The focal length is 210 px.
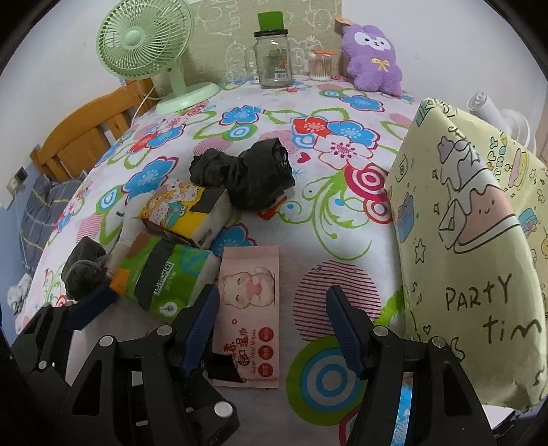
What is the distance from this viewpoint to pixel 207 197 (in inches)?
6.13

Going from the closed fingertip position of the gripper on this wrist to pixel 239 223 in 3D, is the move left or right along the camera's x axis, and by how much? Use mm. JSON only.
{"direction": "left", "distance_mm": 28}

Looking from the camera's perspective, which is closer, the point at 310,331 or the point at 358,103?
the point at 310,331

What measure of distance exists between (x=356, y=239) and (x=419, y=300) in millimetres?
70

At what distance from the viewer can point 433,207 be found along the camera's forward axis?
0.270 feet

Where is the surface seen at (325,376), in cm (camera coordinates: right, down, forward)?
(3.1, 8.1, 10.0)

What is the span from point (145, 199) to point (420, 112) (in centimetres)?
23.1

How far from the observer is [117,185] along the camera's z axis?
0.777 feet

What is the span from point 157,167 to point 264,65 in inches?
12.16

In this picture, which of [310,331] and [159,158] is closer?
[310,331]

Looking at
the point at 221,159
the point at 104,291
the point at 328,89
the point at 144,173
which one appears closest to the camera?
the point at 104,291

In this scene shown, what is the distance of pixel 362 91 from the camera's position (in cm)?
34.9

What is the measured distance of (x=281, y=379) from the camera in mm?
102

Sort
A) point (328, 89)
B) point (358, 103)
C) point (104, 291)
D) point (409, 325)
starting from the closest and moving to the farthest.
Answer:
point (409, 325)
point (104, 291)
point (358, 103)
point (328, 89)

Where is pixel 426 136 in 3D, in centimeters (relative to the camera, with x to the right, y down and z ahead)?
(8.5, -5.4, 8.4)

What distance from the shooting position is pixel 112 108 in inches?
17.98

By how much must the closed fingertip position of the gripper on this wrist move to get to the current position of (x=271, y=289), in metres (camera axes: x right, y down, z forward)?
(-0.002, -0.003, -0.001)

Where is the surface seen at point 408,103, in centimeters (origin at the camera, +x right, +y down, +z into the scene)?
(29.3, -28.1, 31.6)

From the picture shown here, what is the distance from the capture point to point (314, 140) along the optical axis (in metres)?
0.23

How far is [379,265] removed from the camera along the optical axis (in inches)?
5.33

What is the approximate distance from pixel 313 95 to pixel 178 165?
0.922 ft

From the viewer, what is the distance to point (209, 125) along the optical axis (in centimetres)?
29.2

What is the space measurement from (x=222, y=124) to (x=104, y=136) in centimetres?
67.4

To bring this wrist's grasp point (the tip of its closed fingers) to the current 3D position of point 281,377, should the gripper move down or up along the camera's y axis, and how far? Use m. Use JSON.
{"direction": "down", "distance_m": 0.046}

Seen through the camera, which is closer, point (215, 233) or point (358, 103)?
point (215, 233)

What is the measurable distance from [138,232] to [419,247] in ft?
0.69

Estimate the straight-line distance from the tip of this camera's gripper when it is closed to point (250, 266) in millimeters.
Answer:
24
